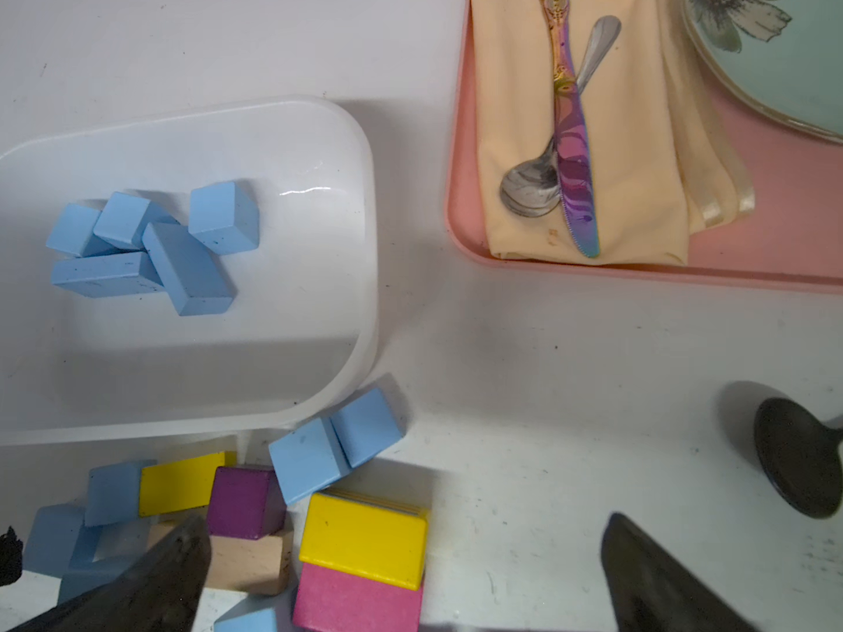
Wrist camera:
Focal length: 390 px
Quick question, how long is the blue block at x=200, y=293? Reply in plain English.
The actual length of the blue block at x=200, y=293 is close to 6.3 cm.
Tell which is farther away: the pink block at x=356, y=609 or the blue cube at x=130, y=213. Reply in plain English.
Between the pink block at x=356, y=609 and the blue cube at x=130, y=213, the more distant from the lens is the blue cube.
